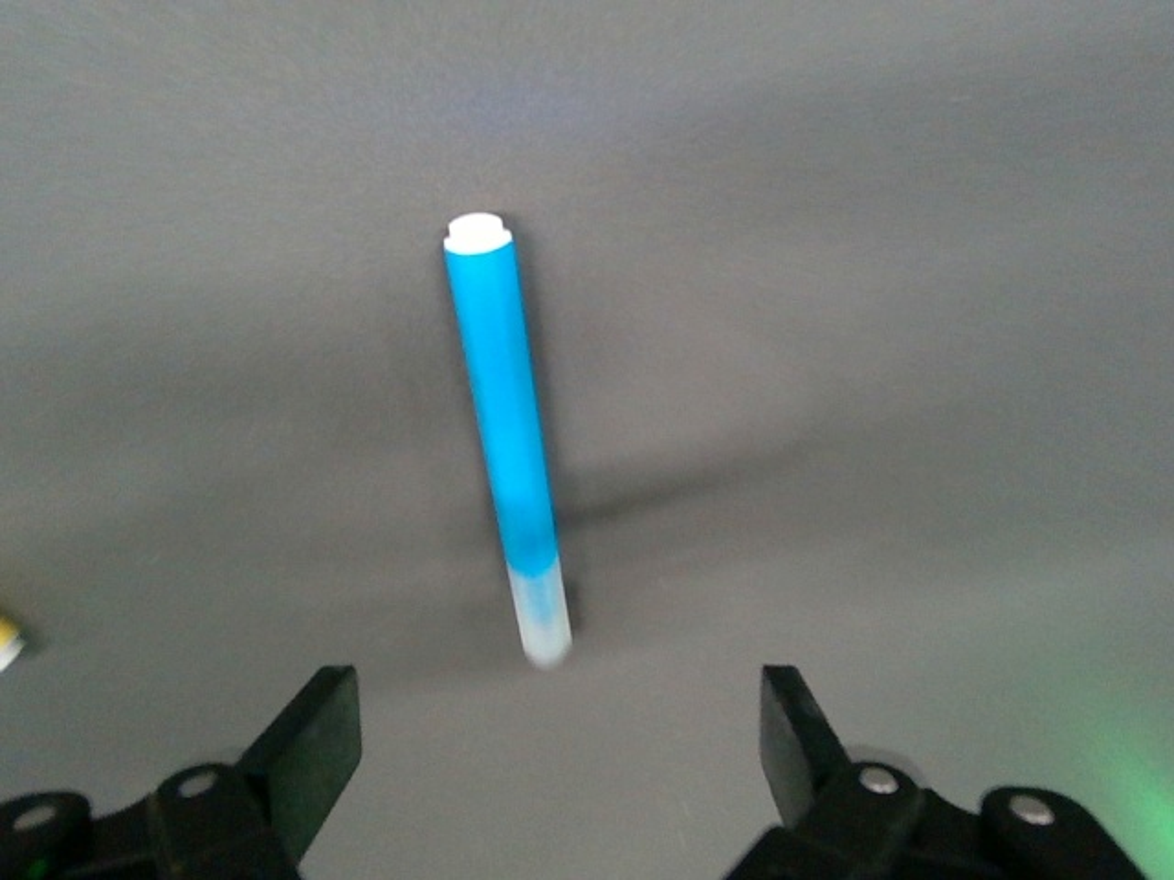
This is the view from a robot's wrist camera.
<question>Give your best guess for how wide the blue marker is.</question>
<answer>0.015 metres.</answer>
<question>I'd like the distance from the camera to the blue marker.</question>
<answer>0.159 metres.</answer>
